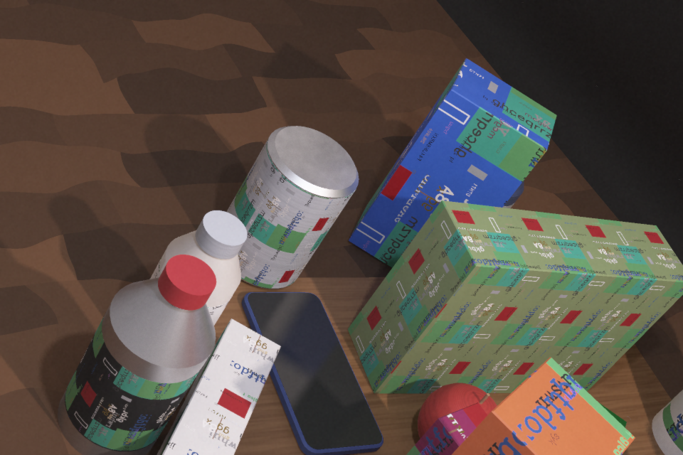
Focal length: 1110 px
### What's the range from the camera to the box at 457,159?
86.9 centimeters.

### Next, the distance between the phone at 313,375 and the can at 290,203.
12.5 centimeters.

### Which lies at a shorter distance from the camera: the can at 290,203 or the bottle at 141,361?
The bottle.

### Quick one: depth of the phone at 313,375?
79.8 centimeters.

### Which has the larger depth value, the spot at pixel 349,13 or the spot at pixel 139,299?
The spot at pixel 349,13.

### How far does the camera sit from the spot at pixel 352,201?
98.8 centimeters.

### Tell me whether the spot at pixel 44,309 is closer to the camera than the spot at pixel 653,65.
Yep.

